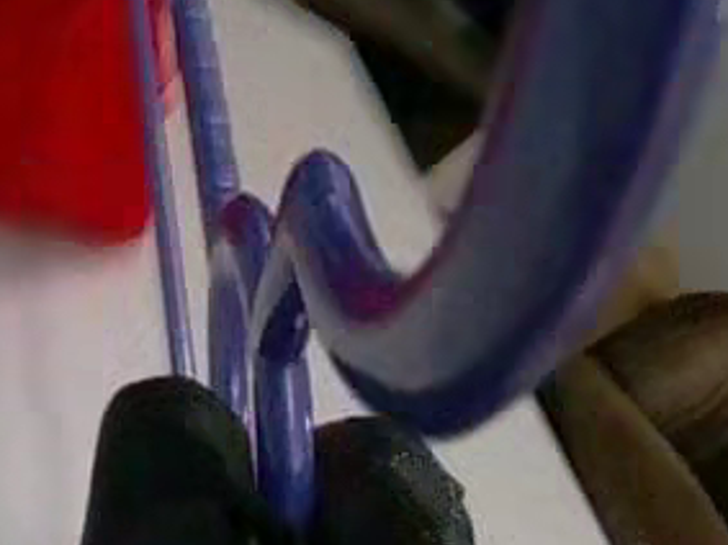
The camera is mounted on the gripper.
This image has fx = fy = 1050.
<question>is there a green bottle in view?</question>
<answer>no, there isn't one</answer>
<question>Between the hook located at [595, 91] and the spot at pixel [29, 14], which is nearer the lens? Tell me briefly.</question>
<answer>The nearer one is the hook located at [595, 91].</answer>
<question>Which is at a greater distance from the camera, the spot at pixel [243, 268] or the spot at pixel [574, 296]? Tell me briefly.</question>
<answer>The spot at pixel [243, 268] is more distant.</answer>
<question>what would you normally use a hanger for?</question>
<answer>it's for hanging up clothes.</answer>
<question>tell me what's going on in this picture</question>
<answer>a close-up of a shiny, twisted purple piece that looks like part of a hanger, near two dark gripper fingertips, with a pale surface and something bright red behind it.</answer>
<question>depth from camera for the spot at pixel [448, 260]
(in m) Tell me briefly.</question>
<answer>0.069 meters from the camera.</answer>
